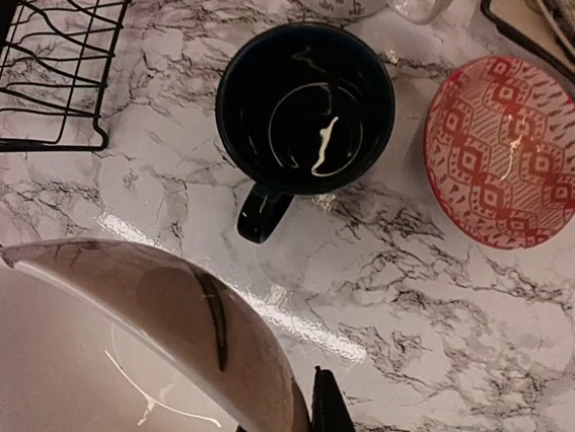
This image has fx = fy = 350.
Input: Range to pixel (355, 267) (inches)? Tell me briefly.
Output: The camera sees pixel (355, 267) at a depth of 9.7 in.
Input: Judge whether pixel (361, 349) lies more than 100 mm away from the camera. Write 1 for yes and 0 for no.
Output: 1
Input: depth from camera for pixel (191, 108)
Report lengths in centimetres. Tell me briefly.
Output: Relative to the camera, pixel (191, 108) sits at a depth of 26.0 cm.
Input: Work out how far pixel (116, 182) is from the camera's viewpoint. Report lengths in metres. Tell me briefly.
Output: Seen from the camera, pixel (116, 182) lies at a depth of 0.275 m.
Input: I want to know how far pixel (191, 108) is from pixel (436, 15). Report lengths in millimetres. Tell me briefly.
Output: The direct distance between pixel (191, 108) and pixel (436, 15) works out to 204 mm.
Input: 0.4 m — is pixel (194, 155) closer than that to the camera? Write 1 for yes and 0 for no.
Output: 1
